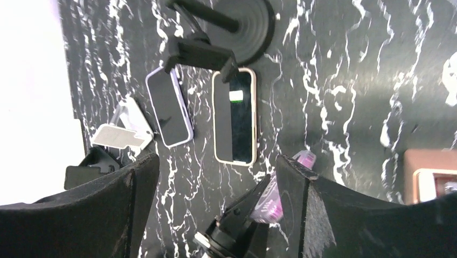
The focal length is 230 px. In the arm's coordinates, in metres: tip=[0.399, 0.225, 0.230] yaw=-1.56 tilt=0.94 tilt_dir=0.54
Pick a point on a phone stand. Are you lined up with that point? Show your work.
Phone stand: at (240, 19)
Where the gripper would land, going straight down: (307, 130)
Offset right in the image ≈ -0.094 m
Offset up in the image ≈ 0.160 m
Image right, in the arm's axes = (cos(yaw), sin(yaw)) = (cos(-1.56), sin(-1.56)) = (0.011, -1.000)
Image up, in the arm's axes = (-sin(yaw), cos(yaw)) = (1.000, 0.011)
Move = offset right × image right + offset up × image up = -0.094 × (0.011, -1.000) + 0.160 × (1.000, 0.011) = (0.159, 0.096) m
Target = tip + move = (0.399, 0.225) + (0.159, 0.096) = (0.558, 0.321) m
Length of the move = √(0.159² + 0.096²) = 0.186 m
Lined up (within 0.02 m)? 0.186 ≥ 0.02, so no
